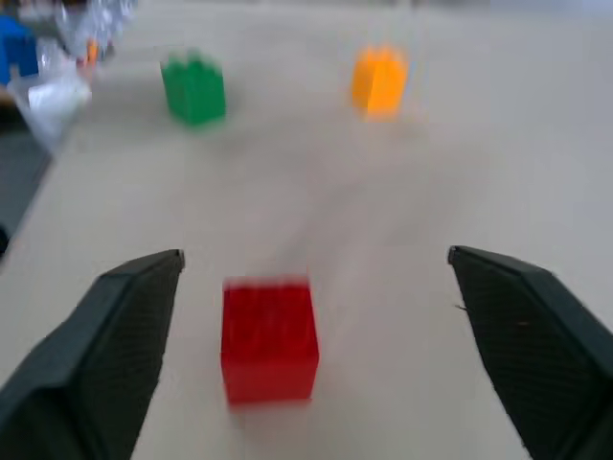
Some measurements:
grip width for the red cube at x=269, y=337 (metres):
0.031
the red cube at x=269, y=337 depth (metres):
0.122
